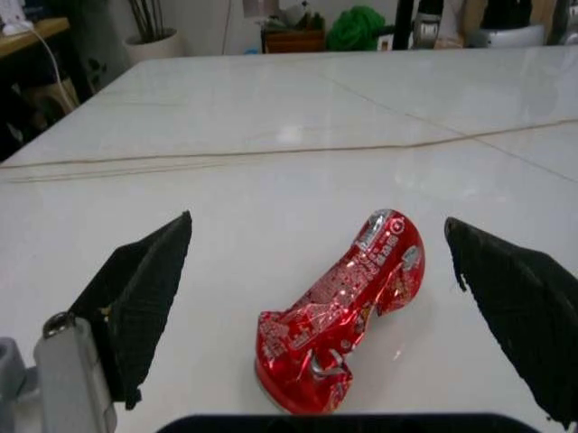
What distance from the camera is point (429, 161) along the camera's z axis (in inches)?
13.59

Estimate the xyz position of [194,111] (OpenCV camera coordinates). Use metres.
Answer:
(-0.154, -0.134, 0.490)

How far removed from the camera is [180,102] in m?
0.518

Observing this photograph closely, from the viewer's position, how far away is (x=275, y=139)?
407 mm

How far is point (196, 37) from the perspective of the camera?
87.35 inches

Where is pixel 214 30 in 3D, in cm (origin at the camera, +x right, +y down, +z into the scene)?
(-53.5, -104.9, 217.5)

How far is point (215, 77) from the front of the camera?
0.584 metres

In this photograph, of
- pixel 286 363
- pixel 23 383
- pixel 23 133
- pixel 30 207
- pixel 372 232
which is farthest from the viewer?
pixel 23 133

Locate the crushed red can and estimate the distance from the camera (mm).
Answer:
(348, 308), 172 mm

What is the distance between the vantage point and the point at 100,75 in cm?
246.1

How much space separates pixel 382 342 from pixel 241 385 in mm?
103

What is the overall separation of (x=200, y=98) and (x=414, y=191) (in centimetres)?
38.6

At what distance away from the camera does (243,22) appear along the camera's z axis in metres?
2.113

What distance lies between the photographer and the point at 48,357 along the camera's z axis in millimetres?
62

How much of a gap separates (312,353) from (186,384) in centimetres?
9.8

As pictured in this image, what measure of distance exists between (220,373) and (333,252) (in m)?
0.124

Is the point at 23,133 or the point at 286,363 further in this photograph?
the point at 23,133

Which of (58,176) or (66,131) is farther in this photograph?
(66,131)
